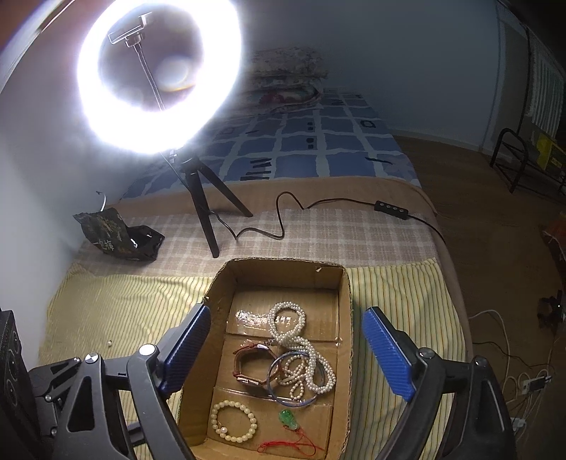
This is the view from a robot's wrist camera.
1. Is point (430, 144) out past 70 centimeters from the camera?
Yes
